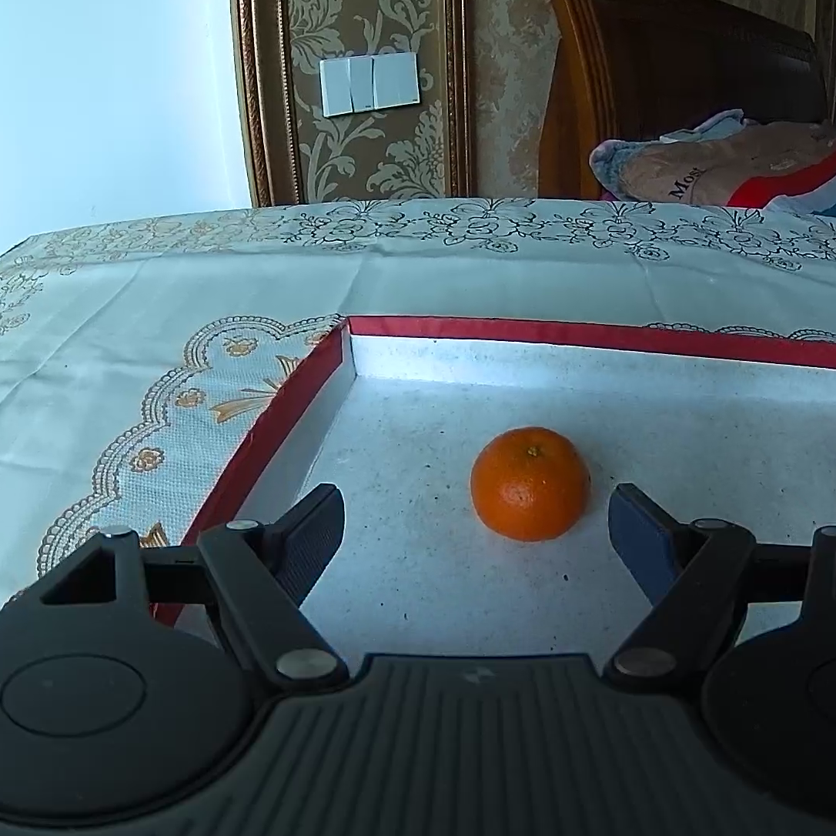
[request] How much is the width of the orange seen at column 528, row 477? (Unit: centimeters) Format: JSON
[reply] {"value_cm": 4.2}
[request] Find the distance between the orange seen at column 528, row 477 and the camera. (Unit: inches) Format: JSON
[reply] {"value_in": 7.6}
